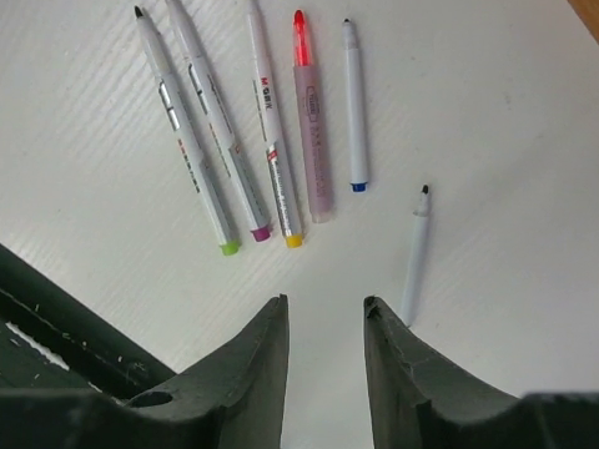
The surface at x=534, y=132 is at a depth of 24.3 centimeters.
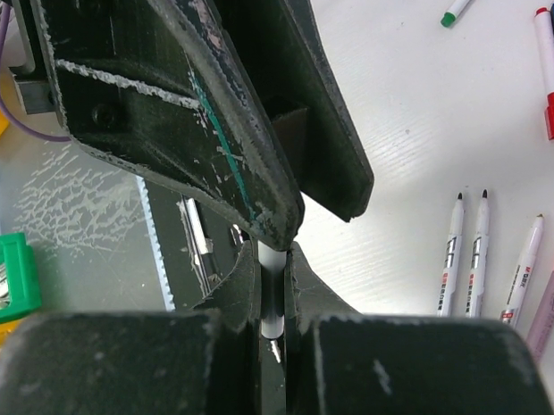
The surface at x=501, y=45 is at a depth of 28.3 centimeters.
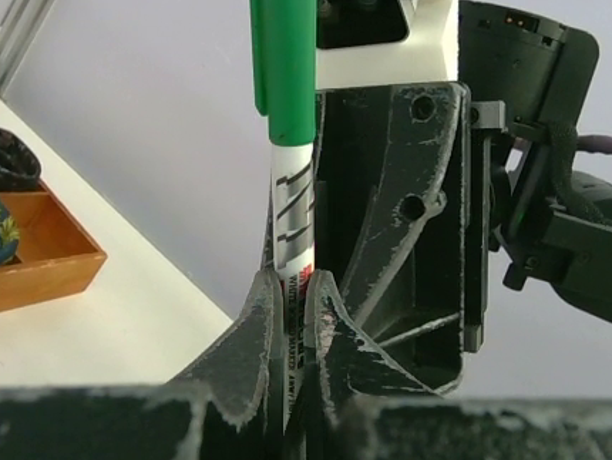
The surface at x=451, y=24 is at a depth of 18.8 centimeters.
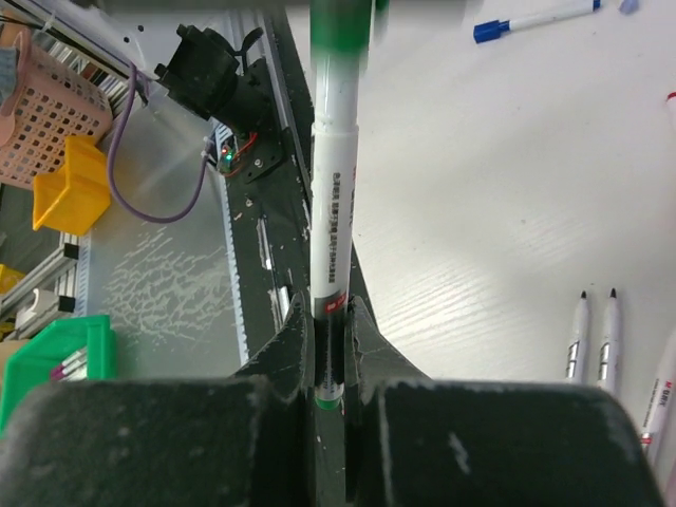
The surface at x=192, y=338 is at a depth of 51.1 centimeters.
